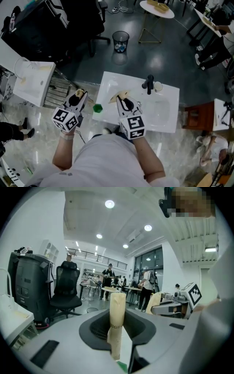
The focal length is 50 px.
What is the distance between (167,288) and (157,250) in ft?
10.896

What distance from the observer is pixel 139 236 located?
3893 mm

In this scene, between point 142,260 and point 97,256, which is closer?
point 142,260

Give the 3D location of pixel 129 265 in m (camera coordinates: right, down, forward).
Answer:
(1.566, -2.017, 6.676)

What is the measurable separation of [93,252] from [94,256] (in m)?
2.044

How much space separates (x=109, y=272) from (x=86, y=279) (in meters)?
4.096

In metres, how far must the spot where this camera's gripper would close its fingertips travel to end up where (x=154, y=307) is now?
0.130

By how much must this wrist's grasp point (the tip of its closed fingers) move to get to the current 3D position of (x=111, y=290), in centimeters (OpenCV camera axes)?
(-13.2, 19.1, 123.3)

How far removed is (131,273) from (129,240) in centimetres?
340.6

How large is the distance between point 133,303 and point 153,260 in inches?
159.65

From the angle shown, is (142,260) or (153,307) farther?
(142,260)

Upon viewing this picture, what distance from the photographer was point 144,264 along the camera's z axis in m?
4.984

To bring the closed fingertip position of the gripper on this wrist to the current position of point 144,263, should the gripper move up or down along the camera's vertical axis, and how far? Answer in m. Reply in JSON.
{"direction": "up", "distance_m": 1.741}

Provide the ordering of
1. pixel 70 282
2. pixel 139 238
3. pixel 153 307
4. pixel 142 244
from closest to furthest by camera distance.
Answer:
pixel 153 307 → pixel 70 282 → pixel 139 238 → pixel 142 244

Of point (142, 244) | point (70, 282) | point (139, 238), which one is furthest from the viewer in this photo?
point (142, 244)

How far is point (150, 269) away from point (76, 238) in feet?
27.889

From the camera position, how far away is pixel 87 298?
213.5cm

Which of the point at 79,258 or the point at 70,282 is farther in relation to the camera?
the point at 79,258

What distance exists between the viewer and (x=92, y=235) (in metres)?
4.581

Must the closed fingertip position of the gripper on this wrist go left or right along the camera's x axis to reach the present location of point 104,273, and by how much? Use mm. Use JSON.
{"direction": "left", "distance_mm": 541}

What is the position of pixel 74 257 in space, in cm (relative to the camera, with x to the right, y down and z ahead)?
(-424.9, -241.3, 455.8)

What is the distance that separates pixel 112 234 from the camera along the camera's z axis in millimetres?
4443

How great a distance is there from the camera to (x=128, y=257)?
692.4 centimetres

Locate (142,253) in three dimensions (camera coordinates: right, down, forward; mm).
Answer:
(2722, -2874, 5125)

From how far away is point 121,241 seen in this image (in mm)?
5286

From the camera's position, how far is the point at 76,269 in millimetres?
1061

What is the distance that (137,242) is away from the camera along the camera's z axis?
4.583 meters
